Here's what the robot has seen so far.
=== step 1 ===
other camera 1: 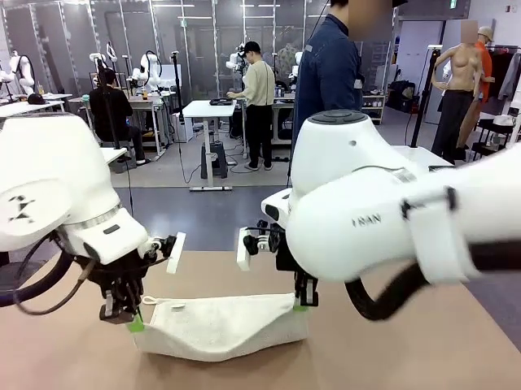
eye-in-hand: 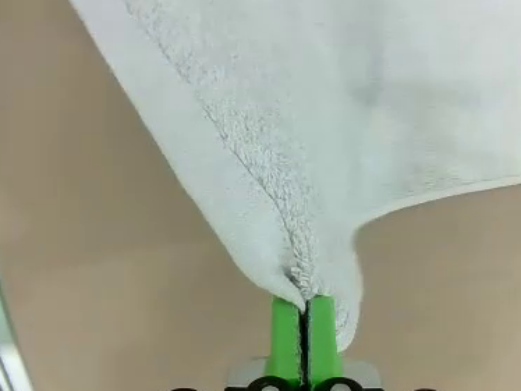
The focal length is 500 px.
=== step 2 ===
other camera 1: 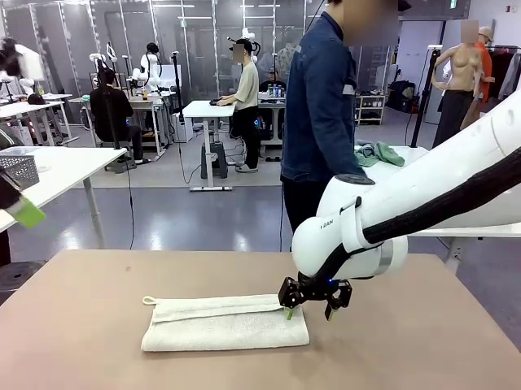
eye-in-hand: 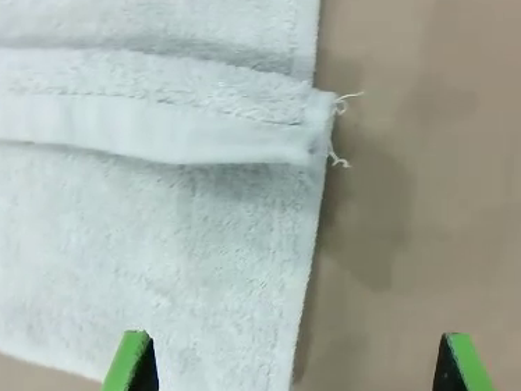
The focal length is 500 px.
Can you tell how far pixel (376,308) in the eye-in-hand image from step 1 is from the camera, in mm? 343 millimetres
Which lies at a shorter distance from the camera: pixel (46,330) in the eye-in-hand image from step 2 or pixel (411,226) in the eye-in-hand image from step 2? Pixel (411,226) in the eye-in-hand image from step 2
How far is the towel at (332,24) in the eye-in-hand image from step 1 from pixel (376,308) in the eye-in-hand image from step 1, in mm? 196 millimetres
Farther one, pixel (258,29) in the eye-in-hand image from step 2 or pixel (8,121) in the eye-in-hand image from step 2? Pixel (8,121) in the eye-in-hand image from step 2
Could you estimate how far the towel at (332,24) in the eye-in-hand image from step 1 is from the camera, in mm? 262 millimetres
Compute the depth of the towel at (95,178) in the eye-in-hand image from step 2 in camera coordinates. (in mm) 179 millimetres
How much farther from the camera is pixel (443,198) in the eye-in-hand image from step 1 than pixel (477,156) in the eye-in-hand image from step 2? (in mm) 170 millimetres
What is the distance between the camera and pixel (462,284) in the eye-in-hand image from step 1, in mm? 347 millimetres
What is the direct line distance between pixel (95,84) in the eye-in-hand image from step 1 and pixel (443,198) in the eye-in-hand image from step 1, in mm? 229 millimetres
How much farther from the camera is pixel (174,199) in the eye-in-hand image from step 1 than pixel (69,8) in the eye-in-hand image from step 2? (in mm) 136 millimetres
